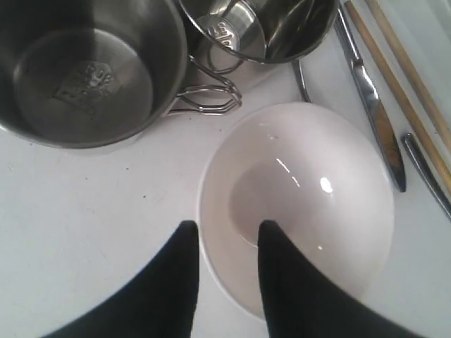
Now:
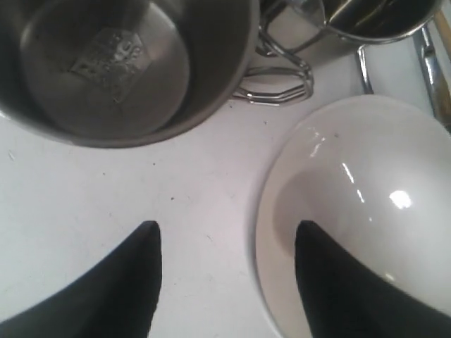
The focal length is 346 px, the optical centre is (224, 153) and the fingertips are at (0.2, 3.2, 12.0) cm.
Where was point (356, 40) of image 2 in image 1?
[266, 63]
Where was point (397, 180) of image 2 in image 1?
[323, 169]
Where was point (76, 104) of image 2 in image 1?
[60, 123]
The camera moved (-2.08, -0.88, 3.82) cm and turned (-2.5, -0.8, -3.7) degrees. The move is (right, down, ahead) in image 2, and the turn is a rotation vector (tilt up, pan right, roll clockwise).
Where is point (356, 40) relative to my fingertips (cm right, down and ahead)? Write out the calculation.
Same point in image 1: (266, 63)
Lens distortion: small
With the camera's turn undone = (266, 63) rotated by (2.5, 0.8, 3.7) degrees = (278, 50)
Disparity in x = 278 − 356 = -78 px
Pixels from centre = 278 − 224 = 54 px
Depth = (focal length × move right − pixels from centre × move ahead) ÷ disparity = (346 × (-2.08) − 54 × 3.82) ÷ (-78) = (-719.68 − 206.28) ÷ (-78) = -925.96 ÷ (-78) = 11.9 cm
Right of the camera = (x − centre x) × depth ÷ focal length = (356 − 224) × 11.9 ÷ 346 = 4.5 cm
Down from the camera = (y − centre y) × depth ÷ focal length = (40 − 153) × 11.9 ÷ 346 = -3.9 cm
Offset = (right, down, depth) − fingertips = (4.5, -3.9, 11.9) − (0.2, 3.2, 12.0) = (4.3, -7.1, -0.1) cm
Between the fingers? no
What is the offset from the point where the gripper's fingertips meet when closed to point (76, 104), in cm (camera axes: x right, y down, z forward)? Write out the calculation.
Same point in image 1: (60, 123)
Lens distortion: small
With the camera's turn undone = (60, 123) rotated by (2.5, 0.8, 3.7) degrees = (68, 98)
Disparity in x = 68 − 76 = -8 px, too small to triangulate
Estimated depth ≈ 16.0 cm
Right of the camera = (x − centre x) × depth ÷ focal length = (76 − 224) × 16.0 ÷ 346 = -6.8 cm
Down from the camera = (y − centre y) × depth ÷ focal length = (104 − 153) × 16.0 ÷ 346 = -2.3 cm
Offset = (right, down, depth) − fingertips = (-6.8, -2.3, 16.0) − (0.2, 3.2, 12.0) = (-7.0, -5.5, 4.0) cm
Between the fingers? no
